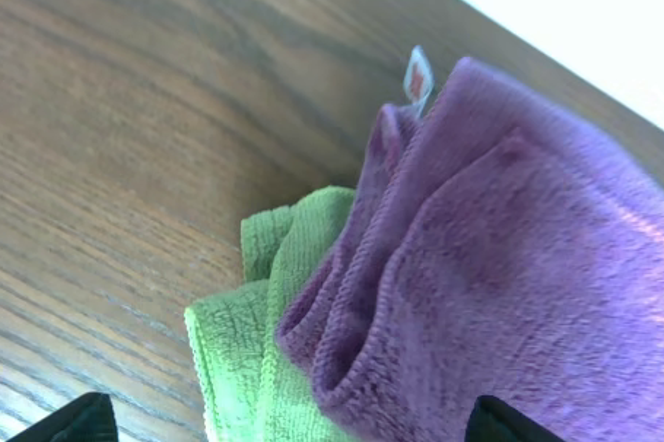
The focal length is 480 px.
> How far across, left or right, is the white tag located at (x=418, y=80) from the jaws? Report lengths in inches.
2 inches right
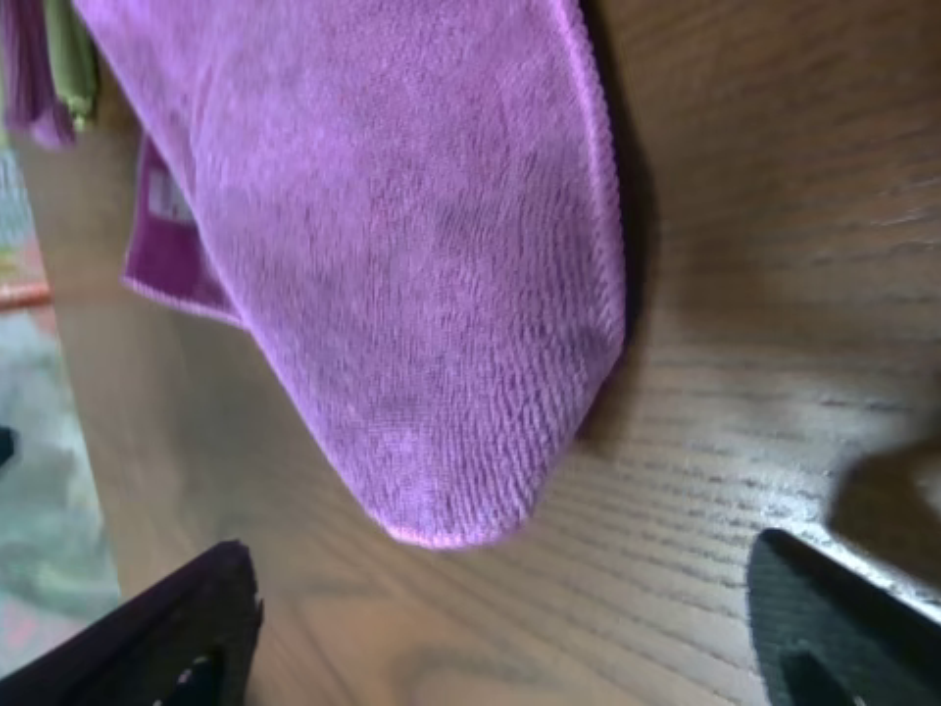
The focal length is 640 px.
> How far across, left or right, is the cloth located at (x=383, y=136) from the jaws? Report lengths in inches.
1 inch left
